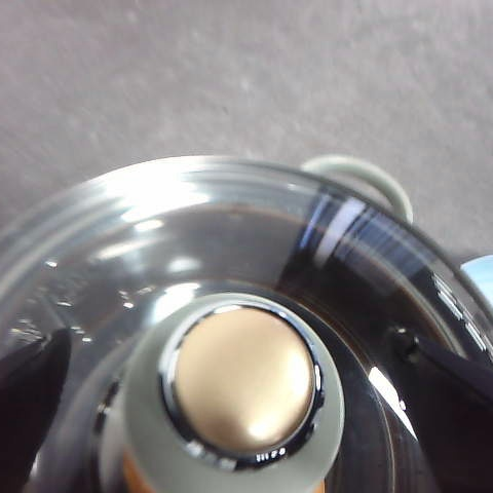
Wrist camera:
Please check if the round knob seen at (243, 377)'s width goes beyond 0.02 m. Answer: yes
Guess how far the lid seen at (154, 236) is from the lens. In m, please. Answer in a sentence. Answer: The depth is 0.234 m.
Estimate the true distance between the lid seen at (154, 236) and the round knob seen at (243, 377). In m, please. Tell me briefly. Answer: ~0.119 m
